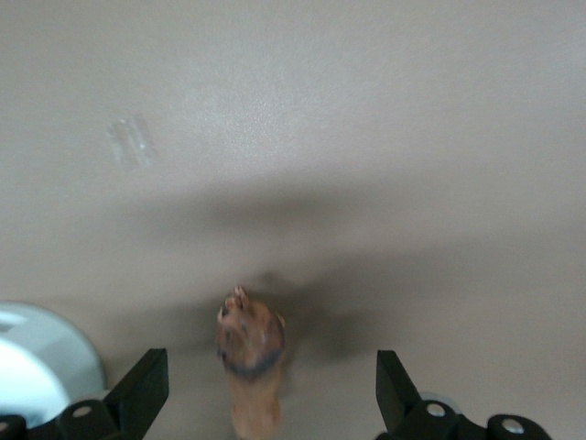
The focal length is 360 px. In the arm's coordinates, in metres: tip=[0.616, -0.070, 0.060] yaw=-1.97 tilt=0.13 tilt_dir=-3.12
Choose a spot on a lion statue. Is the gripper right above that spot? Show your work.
Lion statue: pixel (249, 363)
Spot straight below the gripper: (273, 353)
Gap right in the picture ≈ -0.011 m
Gap up in the picture ≈ -0.002 m
Picture right, in the arm's axes = (cos(yaw), sin(yaw)) = (cos(-1.97), sin(-1.97)) = (-0.389, -0.921)
Picture up, in the arm's axes = (-sin(yaw), cos(yaw)) = (0.921, -0.389)
Move = gap right × picture right + gap up × picture up = -0.011 × (-0.389, -0.921) + (-0.002) × (0.921, -0.389) = (0.002, 0.011) m
Goal = tip + move = (0.616, -0.070) + (0.002, 0.011) = (0.618, -0.059) m
Length of the move = √(0.002² + 0.011²) = 0.011 m
Lined up (within 0.02 m)? 0.011 < 0.02, so yes
